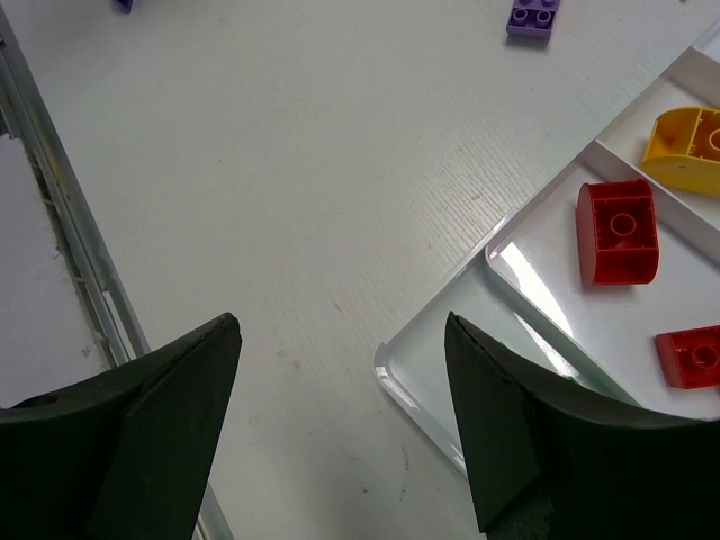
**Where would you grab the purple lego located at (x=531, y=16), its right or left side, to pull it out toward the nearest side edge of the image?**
Right.

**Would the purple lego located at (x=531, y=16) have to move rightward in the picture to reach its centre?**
No.

